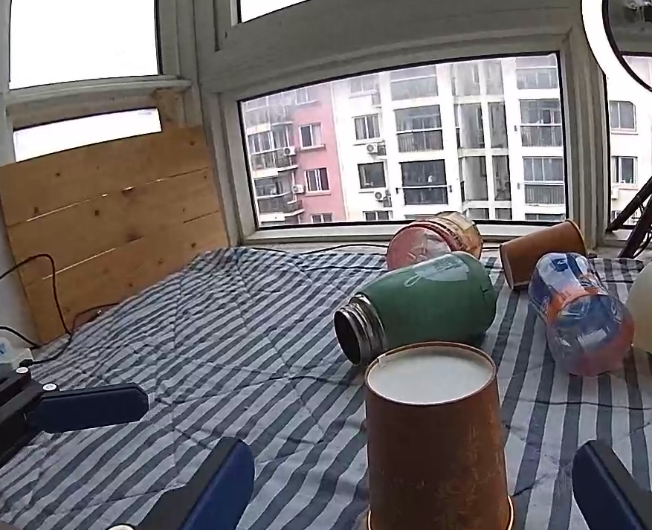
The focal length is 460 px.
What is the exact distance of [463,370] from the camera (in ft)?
0.57

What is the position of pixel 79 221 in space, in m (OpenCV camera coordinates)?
(-0.404, -0.079, 0.670)

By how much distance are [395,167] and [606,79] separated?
40.3 cm

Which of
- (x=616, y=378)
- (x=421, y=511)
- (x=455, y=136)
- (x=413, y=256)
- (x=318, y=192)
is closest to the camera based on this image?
(x=421, y=511)

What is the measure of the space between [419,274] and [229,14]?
758 millimetres

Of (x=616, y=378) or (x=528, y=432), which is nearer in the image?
(x=528, y=432)

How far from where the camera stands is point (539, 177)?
0.69 meters

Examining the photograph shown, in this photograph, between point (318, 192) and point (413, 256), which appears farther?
point (318, 192)

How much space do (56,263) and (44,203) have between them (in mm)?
95

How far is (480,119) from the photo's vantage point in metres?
0.71

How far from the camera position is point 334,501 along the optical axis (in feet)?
0.73

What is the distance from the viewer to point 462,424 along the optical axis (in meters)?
0.15

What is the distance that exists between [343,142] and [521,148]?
334mm

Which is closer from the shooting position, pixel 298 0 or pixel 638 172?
pixel 638 172

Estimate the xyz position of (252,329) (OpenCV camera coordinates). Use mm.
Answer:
(-80, 68, 490)

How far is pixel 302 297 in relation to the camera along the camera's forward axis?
0.56 m

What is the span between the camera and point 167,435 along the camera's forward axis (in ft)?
1.02

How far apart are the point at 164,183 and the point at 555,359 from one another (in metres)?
0.74

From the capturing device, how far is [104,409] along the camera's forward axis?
188 mm

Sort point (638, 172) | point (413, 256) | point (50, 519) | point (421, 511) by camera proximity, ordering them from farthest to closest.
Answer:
point (638, 172), point (413, 256), point (50, 519), point (421, 511)

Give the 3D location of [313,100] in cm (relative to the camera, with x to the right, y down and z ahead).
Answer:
(-3.3, -32.1, 86.2)

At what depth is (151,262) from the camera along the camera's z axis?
792 mm

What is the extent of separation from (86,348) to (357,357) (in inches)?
14.61
